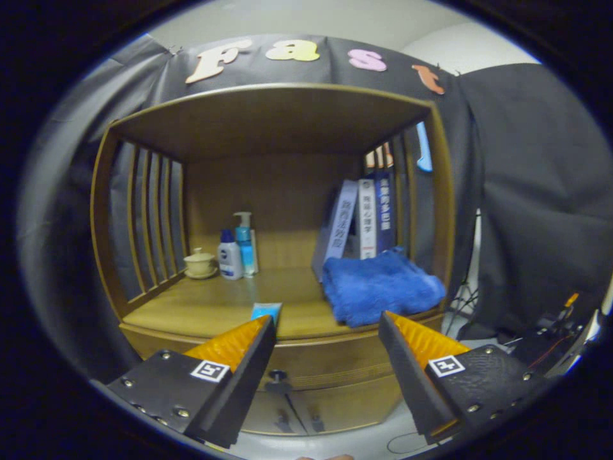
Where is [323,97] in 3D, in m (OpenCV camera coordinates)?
(0.019, -0.231, 0.255)

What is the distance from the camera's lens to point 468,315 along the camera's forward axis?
874 millimetres

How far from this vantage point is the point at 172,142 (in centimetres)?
35.2

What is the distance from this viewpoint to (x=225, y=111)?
27.5 cm

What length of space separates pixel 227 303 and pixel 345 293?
225mm

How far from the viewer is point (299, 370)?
23.0 cm

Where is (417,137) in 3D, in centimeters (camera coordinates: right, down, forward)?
(43.7, -44.4, 68.6)

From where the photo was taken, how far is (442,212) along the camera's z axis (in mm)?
258

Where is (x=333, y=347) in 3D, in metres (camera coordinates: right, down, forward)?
(0.032, 0.177, 0.232)

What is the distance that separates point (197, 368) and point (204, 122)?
405 mm

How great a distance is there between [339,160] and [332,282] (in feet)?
1.397

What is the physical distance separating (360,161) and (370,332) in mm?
524

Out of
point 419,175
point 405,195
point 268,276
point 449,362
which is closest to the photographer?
point 449,362

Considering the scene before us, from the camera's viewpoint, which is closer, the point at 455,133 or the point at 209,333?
the point at 209,333

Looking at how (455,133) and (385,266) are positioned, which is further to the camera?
(455,133)

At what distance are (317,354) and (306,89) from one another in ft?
1.370

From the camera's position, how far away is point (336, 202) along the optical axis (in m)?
0.449

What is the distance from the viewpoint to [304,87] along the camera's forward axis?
0.744ft

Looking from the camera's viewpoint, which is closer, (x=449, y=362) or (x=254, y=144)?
(x=449, y=362)

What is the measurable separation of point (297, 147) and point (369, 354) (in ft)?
1.764

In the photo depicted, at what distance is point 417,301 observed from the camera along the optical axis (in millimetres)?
235

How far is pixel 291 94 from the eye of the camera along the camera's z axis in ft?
0.800

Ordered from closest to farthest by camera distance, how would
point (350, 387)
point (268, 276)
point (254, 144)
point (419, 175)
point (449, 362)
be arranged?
point (449, 362) → point (350, 387) → point (254, 144) → point (268, 276) → point (419, 175)
